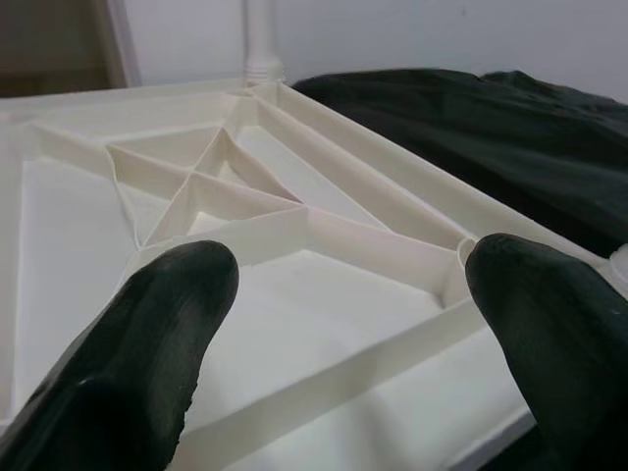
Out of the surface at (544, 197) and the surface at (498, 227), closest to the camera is the surface at (498, 227).
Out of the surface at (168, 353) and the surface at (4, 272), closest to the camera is the surface at (168, 353).
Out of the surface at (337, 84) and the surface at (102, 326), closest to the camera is the surface at (102, 326).
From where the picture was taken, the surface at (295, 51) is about 52.8 centimetres away.
